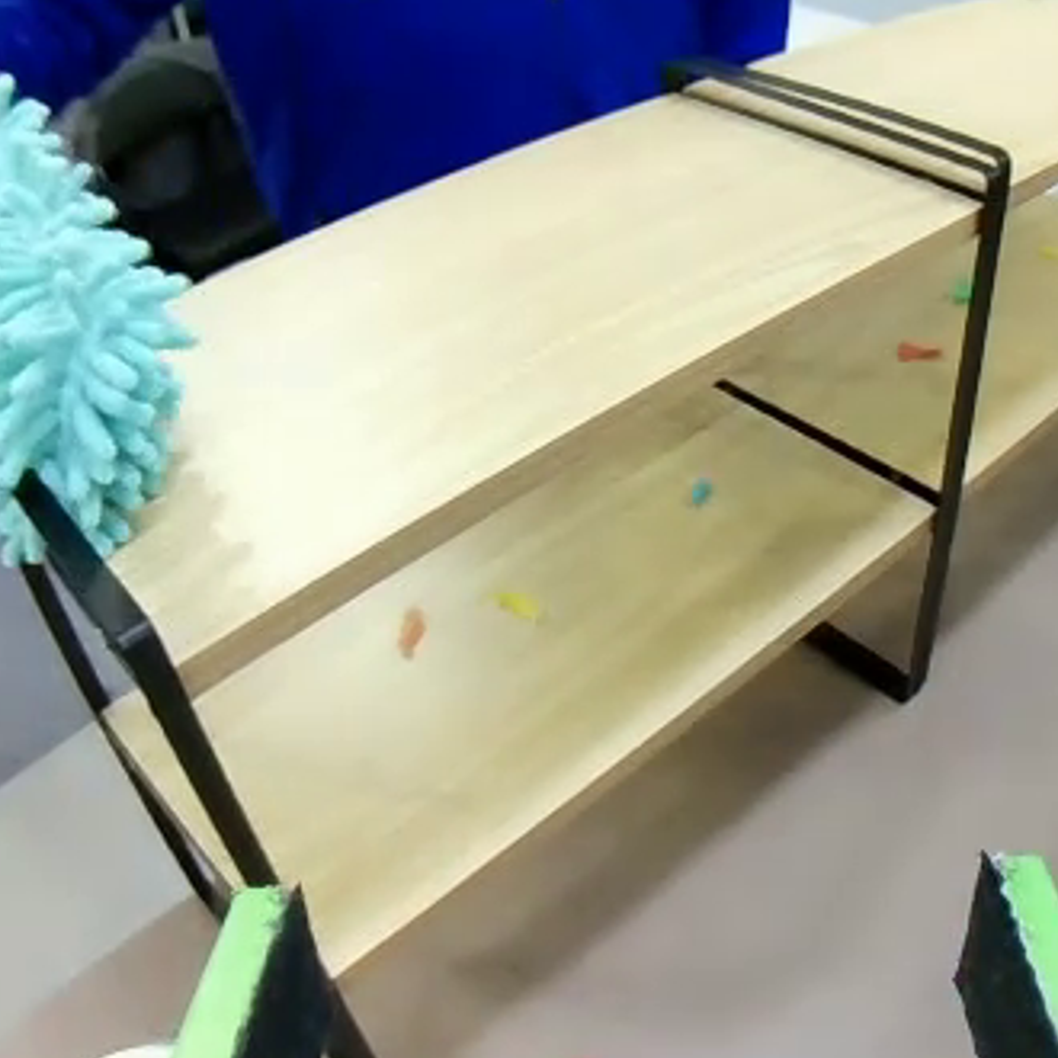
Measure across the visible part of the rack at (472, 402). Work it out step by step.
Actual span ≈ 27.7 cm
Edges: (563, 135), (811, 642)
Span in pixels = √((811 − 563)² + (642 − 135)²) = 564 px
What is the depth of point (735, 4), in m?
0.804
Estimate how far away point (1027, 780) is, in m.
0.674
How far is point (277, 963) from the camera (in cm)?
12.0
